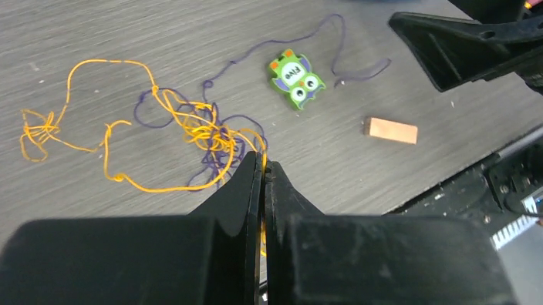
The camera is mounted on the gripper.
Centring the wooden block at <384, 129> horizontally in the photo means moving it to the left.
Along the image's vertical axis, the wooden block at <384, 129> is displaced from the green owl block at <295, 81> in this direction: down.
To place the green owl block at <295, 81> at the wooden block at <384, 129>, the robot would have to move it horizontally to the right in the image.
